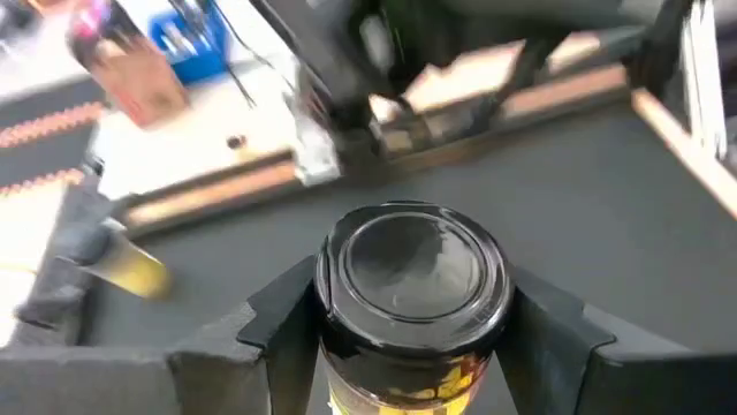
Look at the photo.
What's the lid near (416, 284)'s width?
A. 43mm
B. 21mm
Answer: A
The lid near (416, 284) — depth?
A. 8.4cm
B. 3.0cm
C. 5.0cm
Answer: A
